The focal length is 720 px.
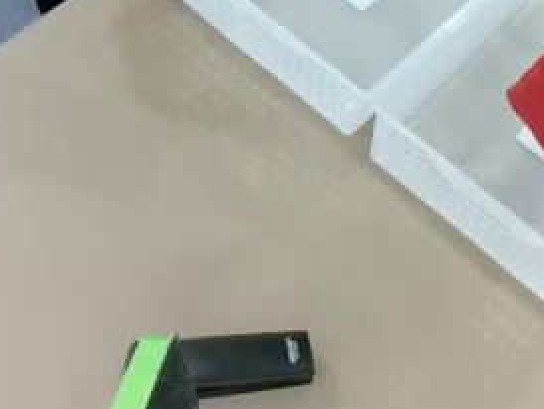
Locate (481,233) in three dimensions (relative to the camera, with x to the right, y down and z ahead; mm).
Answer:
(149, 22, 500)

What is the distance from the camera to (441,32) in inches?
20.41

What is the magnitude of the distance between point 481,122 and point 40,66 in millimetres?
364

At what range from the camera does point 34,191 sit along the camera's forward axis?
51.6 centimetres

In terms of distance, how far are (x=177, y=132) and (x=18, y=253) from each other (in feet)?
0.49

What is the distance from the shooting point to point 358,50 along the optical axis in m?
0.59

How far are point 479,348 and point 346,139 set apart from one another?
188 millimetres

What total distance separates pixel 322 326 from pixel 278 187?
10.9 cm

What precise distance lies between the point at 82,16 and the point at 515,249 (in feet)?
1.30

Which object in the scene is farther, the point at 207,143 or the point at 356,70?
the point at 356,70

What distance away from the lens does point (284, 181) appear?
0.53m

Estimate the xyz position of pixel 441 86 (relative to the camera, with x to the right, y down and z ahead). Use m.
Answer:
(0.140, -0.097, 0.580)

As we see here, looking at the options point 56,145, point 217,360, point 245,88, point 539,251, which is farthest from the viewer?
point 245,88

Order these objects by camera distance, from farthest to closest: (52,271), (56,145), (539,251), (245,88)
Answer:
(245,88) → (56,145) → (52,271) → (539,251)

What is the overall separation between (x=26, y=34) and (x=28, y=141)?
107mm

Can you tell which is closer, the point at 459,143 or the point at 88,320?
the point at 88,320

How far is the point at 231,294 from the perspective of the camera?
49.5cm

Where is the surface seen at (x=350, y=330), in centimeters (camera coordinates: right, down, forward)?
(5.3, 8.7, 48.9)

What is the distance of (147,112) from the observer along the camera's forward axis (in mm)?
551

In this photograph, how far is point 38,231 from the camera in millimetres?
503

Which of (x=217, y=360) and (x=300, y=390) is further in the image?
(x=300, y=390)

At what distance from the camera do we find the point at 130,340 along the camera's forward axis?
0.47m

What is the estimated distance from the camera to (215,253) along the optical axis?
0.51 m
